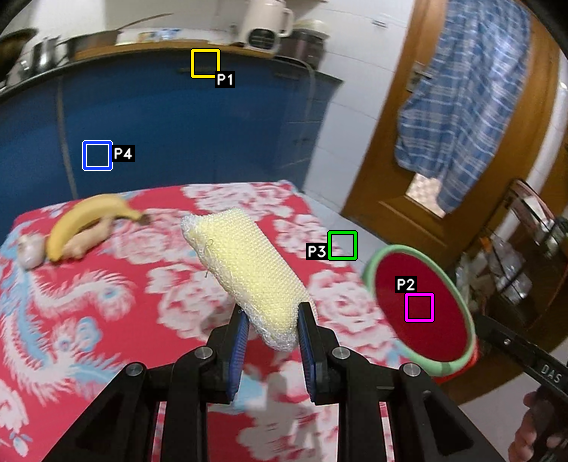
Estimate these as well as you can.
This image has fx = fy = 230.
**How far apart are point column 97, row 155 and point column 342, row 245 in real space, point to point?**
115.0 centimeters or so.

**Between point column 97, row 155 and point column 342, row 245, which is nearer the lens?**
The nearer one is point column 97, row 155.

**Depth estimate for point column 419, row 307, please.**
It's about 42.4 centimeters away.

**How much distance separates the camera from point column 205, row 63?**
Its depth is about 47.7 centimeters.

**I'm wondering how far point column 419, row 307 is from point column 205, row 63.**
It comes to 79.0 centimeters.

